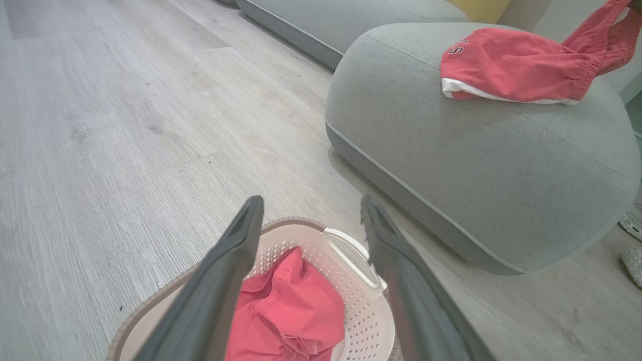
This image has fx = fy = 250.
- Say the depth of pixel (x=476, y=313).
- 502 millimetres
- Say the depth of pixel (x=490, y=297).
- 535 millimetres
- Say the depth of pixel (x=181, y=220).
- 509 millimetres
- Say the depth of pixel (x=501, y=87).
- 361 millimetres
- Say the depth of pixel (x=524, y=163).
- 377 millimetres
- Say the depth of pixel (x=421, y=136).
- 474 millimetres
